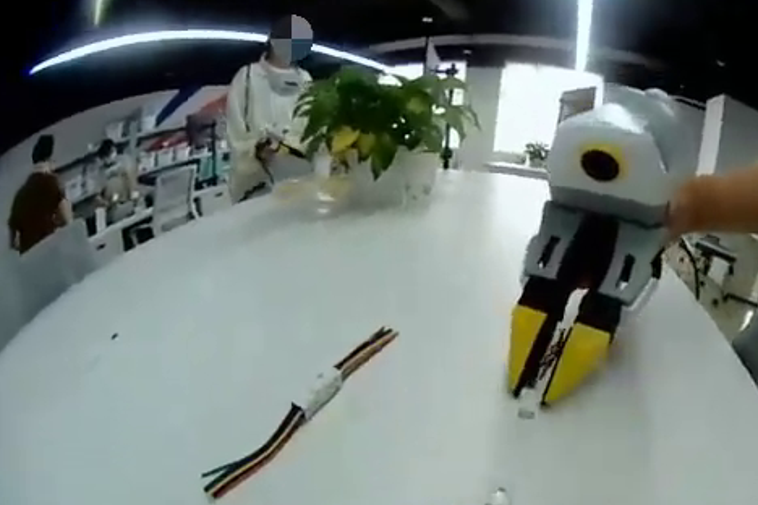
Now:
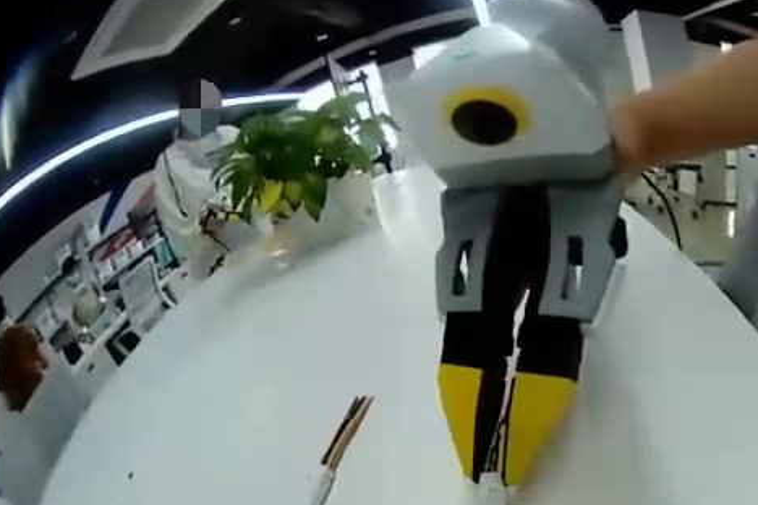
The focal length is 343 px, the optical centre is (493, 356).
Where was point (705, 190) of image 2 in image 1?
[732, 283]
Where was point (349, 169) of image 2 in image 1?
[420, 145]
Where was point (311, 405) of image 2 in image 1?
[334, 323]
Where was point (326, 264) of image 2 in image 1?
[372, 221]
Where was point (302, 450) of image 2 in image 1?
[313, 357]
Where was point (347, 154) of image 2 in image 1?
[423, 131]
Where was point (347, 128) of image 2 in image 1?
[435, 107]
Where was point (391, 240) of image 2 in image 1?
[434, 223]
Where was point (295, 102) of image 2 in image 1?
[378, 73]
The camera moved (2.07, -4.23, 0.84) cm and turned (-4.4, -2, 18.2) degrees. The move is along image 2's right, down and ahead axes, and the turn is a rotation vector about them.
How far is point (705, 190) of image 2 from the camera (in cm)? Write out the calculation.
Match in image 1: (732, 283)
Lens distortion: too large to triangulate
Depth by eye ≈ 272.1 cm
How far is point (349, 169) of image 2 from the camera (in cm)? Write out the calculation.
Match in image 1: (420, 145)
Lens distortion: too large to triangulate
Depth by eye ≈ 55.9 cm
